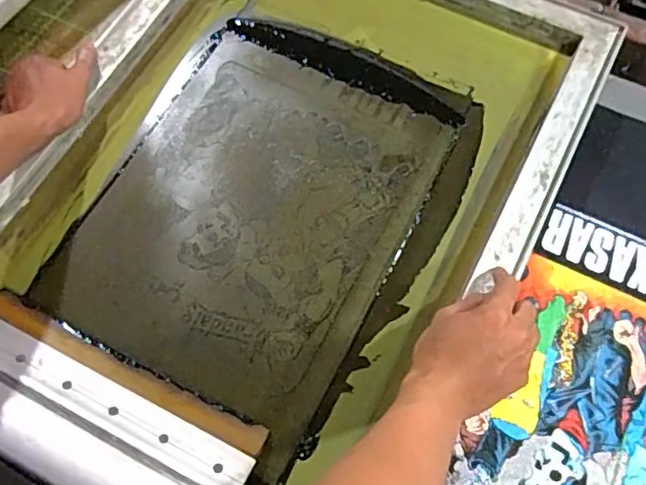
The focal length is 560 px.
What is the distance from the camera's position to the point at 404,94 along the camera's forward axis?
667 millimetres

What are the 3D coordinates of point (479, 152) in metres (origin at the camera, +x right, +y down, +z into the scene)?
(0.168, -0.097, 0.635)

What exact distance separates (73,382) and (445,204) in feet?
1.333

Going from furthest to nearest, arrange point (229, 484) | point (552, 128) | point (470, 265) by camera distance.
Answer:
point (552, 128) → point (470, 265) → point (229, 484)

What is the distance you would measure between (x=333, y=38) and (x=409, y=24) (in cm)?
9.3

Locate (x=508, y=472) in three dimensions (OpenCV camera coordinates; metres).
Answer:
(0.164, 0.206, 0.514)

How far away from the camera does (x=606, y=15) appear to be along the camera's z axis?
2.322 ft

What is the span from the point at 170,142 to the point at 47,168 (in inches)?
5.24

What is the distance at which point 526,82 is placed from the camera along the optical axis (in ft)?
2.194

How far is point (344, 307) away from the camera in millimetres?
560

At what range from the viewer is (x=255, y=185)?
23.73 inches

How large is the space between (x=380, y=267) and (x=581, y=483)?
262 millimetres

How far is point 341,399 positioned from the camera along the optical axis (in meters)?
0.520

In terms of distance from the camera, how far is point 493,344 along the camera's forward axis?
1.537ft

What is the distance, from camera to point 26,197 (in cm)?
57.1

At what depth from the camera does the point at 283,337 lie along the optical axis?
54.1 cm

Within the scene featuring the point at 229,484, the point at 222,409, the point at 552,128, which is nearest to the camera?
the point at 229,484

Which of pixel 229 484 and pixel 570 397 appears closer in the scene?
pixel 229 484

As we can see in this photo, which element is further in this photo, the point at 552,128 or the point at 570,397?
the point at 552,128

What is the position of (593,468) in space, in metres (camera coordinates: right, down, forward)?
(0.241, 0.203, 0.524)

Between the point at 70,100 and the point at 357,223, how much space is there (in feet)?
1.075

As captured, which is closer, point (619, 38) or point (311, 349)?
point (311, 349)

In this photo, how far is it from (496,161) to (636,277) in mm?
185
